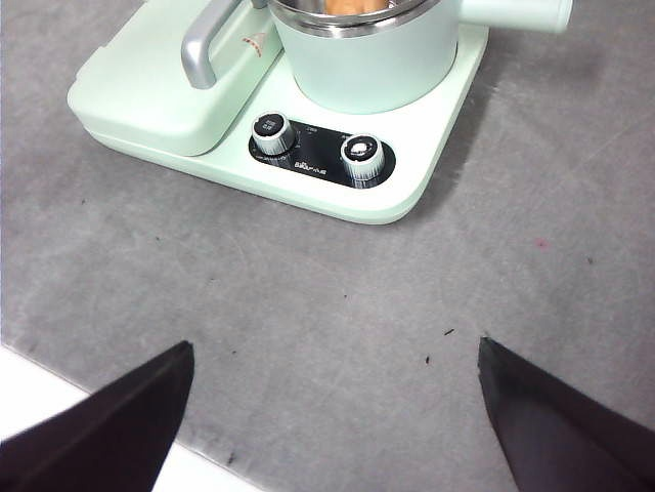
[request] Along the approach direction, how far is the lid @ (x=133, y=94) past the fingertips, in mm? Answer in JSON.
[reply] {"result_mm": 338}
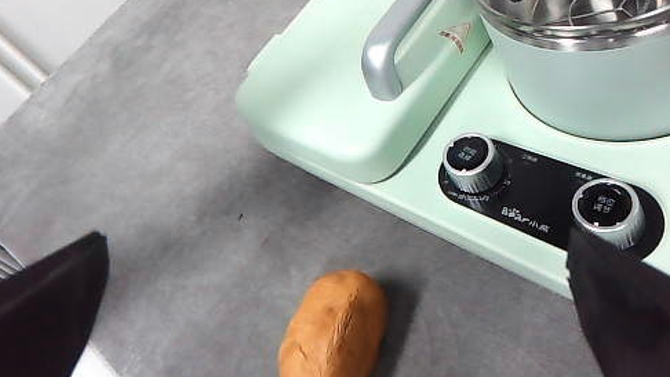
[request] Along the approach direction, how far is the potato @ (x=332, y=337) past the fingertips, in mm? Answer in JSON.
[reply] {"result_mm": 194}
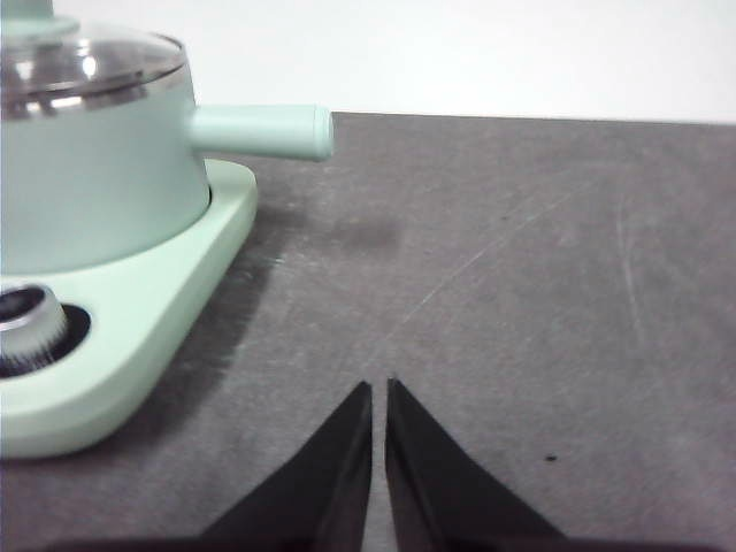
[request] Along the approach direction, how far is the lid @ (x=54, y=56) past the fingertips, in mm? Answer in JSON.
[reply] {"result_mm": 174}
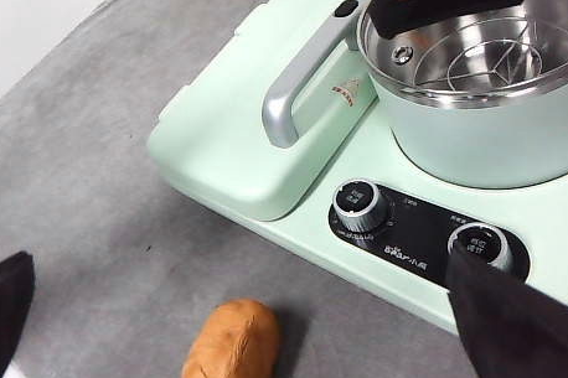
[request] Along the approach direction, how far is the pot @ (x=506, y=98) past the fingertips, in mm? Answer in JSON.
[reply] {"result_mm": 189}
